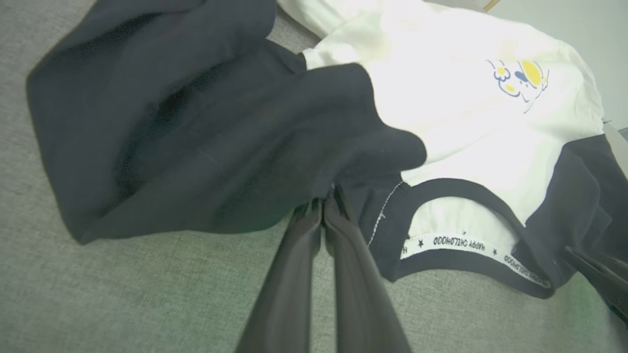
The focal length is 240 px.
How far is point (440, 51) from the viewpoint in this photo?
0.533 feet

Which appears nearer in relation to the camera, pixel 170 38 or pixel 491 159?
pixel 170 38

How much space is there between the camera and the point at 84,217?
0.093 m

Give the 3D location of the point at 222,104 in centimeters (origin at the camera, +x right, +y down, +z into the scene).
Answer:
(-4.8, -3.3, 12.4)

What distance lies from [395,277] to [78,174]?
0.533ft

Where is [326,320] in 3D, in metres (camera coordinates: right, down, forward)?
(0.006, 0.081, 0.124)

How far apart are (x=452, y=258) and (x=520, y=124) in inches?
5.71

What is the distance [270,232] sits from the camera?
0.121 meters

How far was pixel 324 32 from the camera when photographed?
0.492 ft

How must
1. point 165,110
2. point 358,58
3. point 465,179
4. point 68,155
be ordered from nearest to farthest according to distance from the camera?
point 68,155
point 165,110
point 358,58
point 465,179

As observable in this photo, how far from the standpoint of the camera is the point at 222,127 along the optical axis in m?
0.120

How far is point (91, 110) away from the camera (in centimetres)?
9.6

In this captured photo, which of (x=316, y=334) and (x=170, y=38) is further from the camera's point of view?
(x=316, y=334)

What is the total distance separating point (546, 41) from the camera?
234 mm

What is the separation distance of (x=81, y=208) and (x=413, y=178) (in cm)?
17.1

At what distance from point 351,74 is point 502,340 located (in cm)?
21.3

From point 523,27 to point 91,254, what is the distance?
371mm

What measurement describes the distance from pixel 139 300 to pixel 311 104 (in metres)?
0.118

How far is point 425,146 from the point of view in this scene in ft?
0.476

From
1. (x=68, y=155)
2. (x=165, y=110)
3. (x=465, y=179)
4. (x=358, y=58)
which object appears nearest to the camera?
(x=68, y=155)

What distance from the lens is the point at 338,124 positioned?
0.408ft

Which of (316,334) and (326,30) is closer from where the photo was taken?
(316,334)

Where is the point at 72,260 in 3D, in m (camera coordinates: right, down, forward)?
(-0.101, 0.039, 0.094)
